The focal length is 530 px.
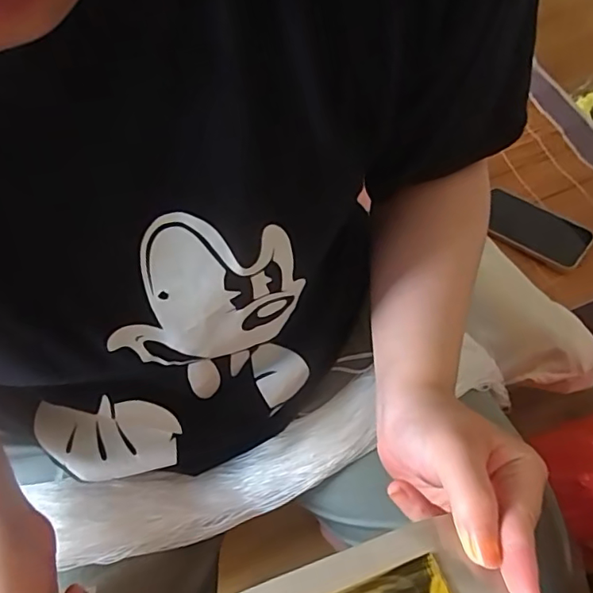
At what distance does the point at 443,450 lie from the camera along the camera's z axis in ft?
0.89

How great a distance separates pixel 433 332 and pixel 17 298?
0.24 m

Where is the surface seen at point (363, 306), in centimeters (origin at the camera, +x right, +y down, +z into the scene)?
(6.0, 0.9, 47.8)

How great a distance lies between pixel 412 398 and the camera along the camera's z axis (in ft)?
1.03

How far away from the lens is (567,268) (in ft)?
2.19

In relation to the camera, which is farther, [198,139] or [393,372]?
[393,372]

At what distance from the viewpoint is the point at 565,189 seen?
2.435ft

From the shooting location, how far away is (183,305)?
30.2 centimetres

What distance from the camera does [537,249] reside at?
0.70 m

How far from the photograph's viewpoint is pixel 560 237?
2.298 feet

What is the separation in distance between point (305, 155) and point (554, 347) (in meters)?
0.43

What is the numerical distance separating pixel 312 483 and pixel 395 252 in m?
0.21

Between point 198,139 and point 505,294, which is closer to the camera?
point 198,139

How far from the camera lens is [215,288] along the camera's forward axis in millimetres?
299

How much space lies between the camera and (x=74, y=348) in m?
0.29

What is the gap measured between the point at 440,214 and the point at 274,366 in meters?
0.17

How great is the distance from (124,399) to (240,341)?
0.10 metres

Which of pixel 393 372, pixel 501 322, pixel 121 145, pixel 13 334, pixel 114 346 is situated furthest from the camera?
pixel 501 322

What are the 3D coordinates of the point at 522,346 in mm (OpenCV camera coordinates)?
(248, 55, 585)

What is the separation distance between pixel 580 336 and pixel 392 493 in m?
0.42

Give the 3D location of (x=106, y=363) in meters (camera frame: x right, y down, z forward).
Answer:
(-0.114, 0.041, 0.314)

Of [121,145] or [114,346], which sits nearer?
[121,145]

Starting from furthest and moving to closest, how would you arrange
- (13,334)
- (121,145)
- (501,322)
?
(501,322) → (13,334) → (121,145)
